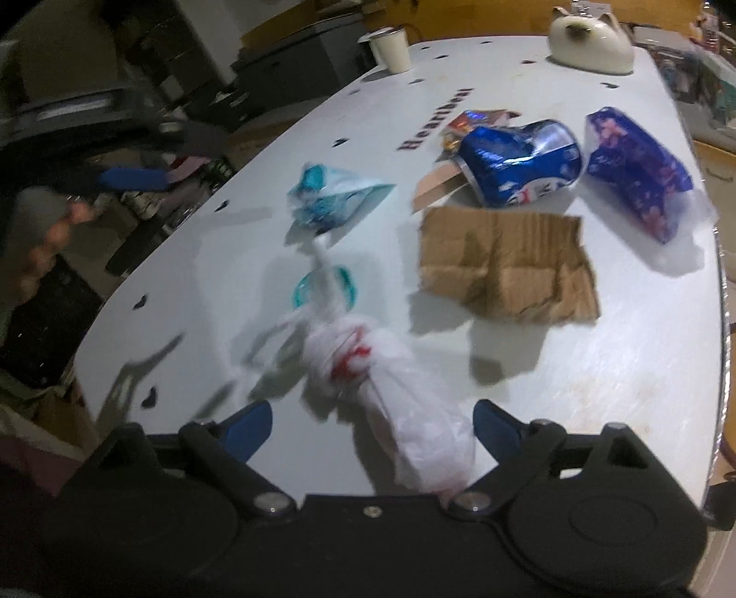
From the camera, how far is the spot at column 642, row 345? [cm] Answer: 17 centimetres
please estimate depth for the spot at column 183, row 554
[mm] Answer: 37 millimetres
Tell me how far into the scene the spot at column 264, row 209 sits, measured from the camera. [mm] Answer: 422 millimetres
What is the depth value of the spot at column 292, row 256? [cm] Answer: 33 centimetres
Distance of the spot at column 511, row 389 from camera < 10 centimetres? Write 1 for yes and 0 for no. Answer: 0
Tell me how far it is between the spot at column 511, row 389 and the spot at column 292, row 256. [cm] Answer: 24 centimetres
